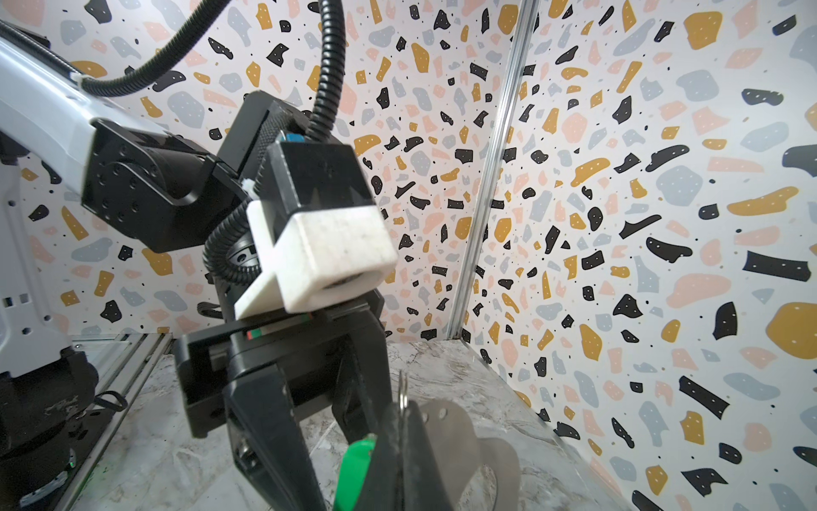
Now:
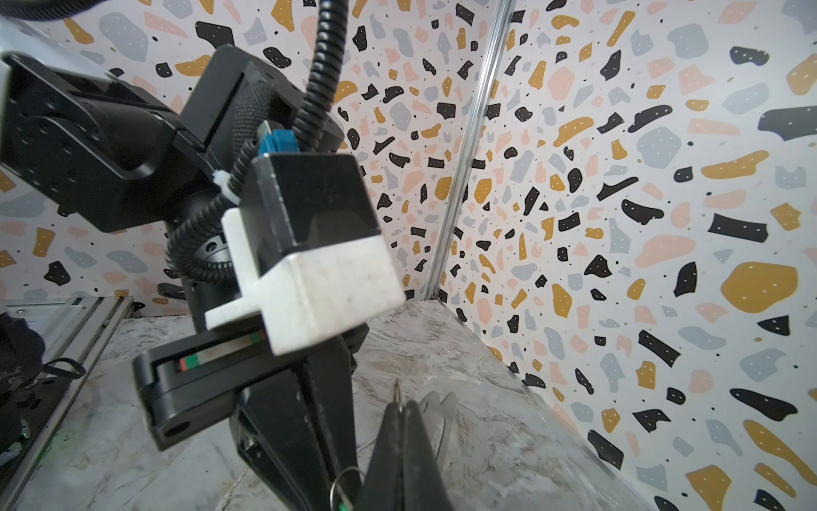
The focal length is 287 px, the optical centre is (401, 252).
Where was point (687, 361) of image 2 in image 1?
[738, 412]
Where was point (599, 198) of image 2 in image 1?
[622, 236]
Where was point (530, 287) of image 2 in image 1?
[556, 328]
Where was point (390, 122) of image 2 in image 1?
[411, 169]
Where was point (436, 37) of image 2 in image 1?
[452, 92]
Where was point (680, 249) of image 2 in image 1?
[715, 288]
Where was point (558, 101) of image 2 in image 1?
[573, 144]
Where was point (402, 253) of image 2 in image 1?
[424, 292]
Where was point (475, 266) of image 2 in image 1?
[498, 305]
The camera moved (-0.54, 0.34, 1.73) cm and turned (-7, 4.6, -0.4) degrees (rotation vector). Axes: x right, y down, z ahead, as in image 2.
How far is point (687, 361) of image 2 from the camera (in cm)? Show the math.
Same point in image 1: (738, 412)
Lens distortion: small, but non-square pixels can throw off triangulation
Depth ≈ 41.2 cm
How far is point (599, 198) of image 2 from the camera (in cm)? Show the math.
Same point in image 1: (622, 236)
Lens distortion: small
Without the rotation = (622, 236) rotated by (7, -4.6, 0.4) degrees = (590, 204)
Parallax in x = 590 - 599 = -9 px, too small to triangulate
Depth ≈ 51.9 cm
